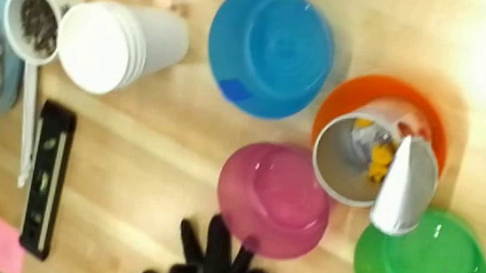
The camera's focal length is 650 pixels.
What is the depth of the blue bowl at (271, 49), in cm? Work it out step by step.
True size ≈ 11.4 cm
Edge pixels: (231, 102), (307, 1)
Size in the image = √((307 - 231)² + (102 - 1)²) = 126 px
Distance from the camera = focal length · true size / size in the image = 650 · 11.4 / 126 = 58.8 cm
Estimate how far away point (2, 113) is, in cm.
80.7
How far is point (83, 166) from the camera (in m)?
0.779
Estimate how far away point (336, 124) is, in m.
0.540
